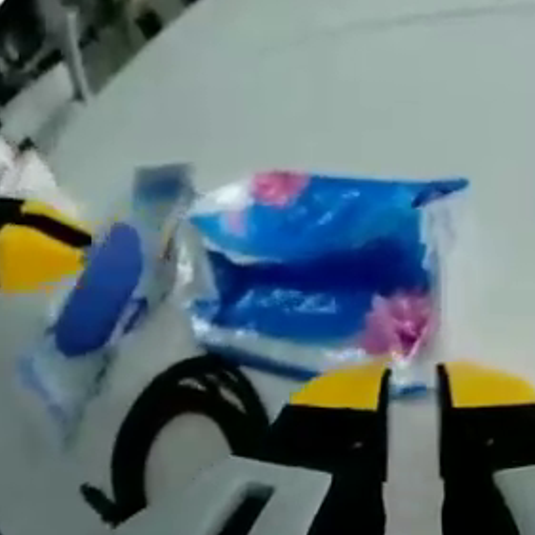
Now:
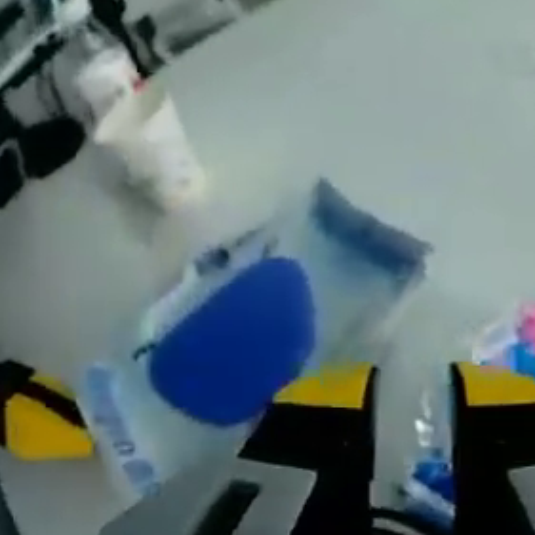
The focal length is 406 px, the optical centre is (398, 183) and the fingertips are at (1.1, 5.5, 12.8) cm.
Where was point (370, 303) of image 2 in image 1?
[172, 228]
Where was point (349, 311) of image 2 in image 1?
[163, 239]
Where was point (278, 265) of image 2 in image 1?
[120, 230]
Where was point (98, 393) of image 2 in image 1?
[25, 372]
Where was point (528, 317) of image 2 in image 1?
[262, 184]
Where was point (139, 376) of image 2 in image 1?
[49, 346]
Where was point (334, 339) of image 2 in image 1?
[153, 257]
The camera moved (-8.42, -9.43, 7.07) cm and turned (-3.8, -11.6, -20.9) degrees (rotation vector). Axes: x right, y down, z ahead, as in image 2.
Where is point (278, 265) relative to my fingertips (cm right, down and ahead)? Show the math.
Same point in image 1: (120, 230)
Lens distortion: too large to triangulate
Estimated depth ≈ 21.3 cm
Right of the camera ≈ -6.6 cm
Down from the camera ≈ 4.5 cm
Offset = (right, down, depth) − fingertips = (-6.6, 4.5, 21.3) − (1.1, 5.5, 12.8) = (-7.7, -1.0, 8.5) cm
Between the fingers? no
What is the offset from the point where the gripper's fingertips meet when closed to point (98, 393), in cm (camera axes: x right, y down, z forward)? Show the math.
Same point in image 1: (25, 372)
Lens distortion: too large to triangulate
Estimated depth ≈ 15.4 cm
Right of the camera ≈ -16.6 cm
Down from the camera ≈ 11.6 cm
Offset = (right, down, depth) − fingertips = (-16.6, 11.6, 15.4) − (1.1, 5.5, 12.8) = (-17.7, 6.1, 2.6) cm
Between the fingers? no
